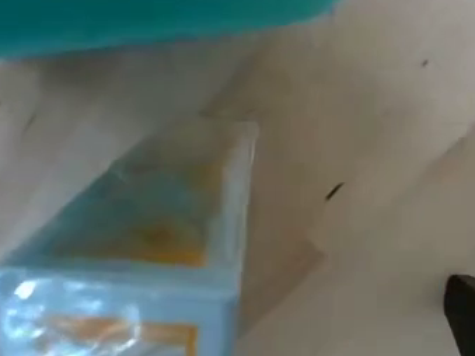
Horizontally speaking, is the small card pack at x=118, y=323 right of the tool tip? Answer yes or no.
No.
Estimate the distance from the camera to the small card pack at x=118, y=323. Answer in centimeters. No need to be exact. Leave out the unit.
5
